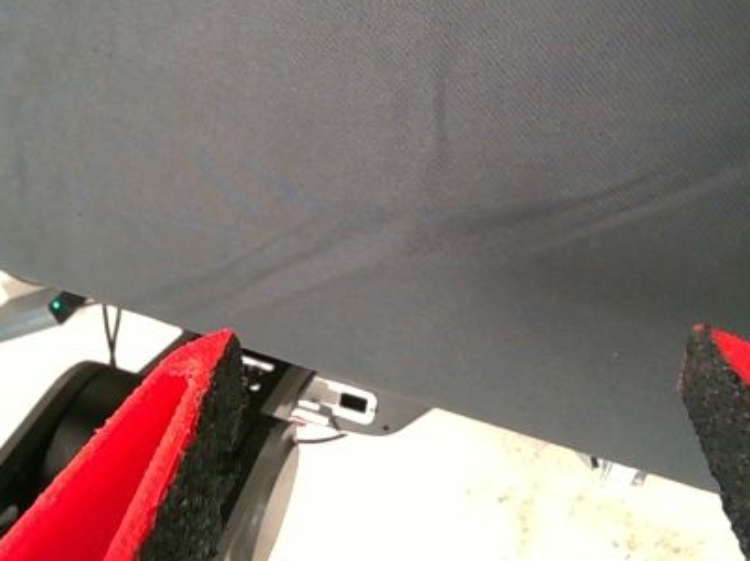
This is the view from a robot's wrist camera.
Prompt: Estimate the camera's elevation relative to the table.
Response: 15.7 centimetres

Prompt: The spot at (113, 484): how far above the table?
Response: 11.4 centimetres

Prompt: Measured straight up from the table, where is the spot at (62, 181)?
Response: 0.0 centimetres

